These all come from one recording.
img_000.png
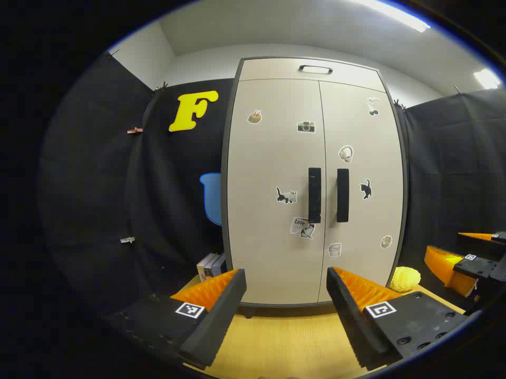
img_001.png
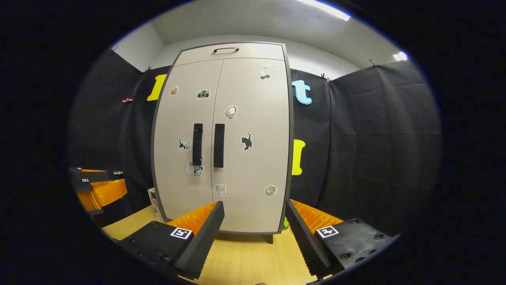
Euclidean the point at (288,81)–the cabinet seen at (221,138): 33.2 centimetres
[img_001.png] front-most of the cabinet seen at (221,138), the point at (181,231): the point at (181,231)
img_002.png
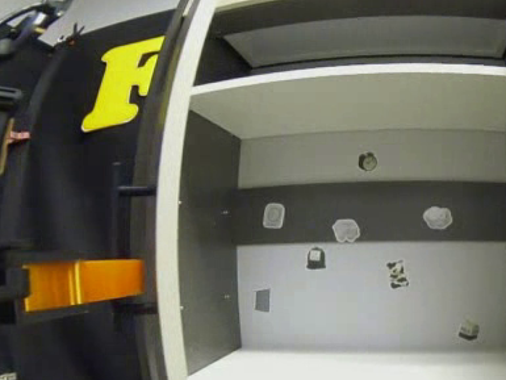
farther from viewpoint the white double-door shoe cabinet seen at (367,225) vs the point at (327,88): the white double-door shoe cabinet seen at (367,225)
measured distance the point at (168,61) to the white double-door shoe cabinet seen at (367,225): 44.3 centimetres
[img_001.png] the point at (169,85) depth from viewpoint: 38.5 centimetres
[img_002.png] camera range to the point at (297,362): 58.7 centimetres
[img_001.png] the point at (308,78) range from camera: 105.2 centimetres
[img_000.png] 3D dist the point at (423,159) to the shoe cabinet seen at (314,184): 68.6 centimetres
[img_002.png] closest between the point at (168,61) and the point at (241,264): the point at (168,61)
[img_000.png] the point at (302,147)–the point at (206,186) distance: 61.1 centimetres
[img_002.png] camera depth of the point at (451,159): 66.7 centimetres
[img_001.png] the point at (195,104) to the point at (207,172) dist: 27.1 centimetres
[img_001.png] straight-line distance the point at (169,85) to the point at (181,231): 56.8 centimetres
